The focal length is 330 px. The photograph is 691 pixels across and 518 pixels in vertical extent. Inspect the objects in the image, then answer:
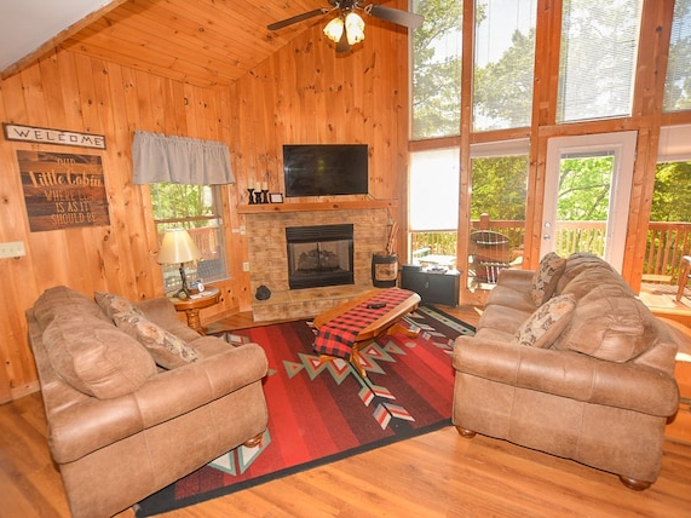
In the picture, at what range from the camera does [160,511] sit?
1692mm

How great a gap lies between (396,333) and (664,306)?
3.13 m

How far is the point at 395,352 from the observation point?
3323mm

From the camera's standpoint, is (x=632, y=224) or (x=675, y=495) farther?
(x=632, y=224)

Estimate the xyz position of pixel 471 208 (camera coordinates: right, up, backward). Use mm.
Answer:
(1720, 685, -4582)

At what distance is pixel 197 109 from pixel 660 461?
4.93m

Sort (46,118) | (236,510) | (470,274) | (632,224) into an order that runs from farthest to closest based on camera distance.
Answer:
(470,274), (632,224), (46,118), (236,510)

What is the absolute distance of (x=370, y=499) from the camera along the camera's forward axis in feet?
5.67

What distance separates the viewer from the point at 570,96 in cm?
388

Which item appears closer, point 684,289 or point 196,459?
point 196,459

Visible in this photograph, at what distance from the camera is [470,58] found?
429 cm

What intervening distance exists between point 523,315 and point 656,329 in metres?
1.19

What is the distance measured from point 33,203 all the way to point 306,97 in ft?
11.0

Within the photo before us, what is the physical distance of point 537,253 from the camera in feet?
13.8

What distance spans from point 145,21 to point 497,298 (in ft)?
13.6

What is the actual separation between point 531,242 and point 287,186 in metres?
3.27

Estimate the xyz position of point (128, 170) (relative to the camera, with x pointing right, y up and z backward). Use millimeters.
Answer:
(-2206, 906, -3387)

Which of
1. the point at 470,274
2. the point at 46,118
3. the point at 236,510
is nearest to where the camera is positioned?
the point at 236,510

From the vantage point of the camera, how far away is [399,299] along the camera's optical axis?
3552 millimetres

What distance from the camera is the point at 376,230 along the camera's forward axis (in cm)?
499

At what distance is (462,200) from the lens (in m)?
4.56

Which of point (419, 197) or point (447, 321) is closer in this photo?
point (447, 321)

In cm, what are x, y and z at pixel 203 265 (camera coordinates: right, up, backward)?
(-184, -9, -433)
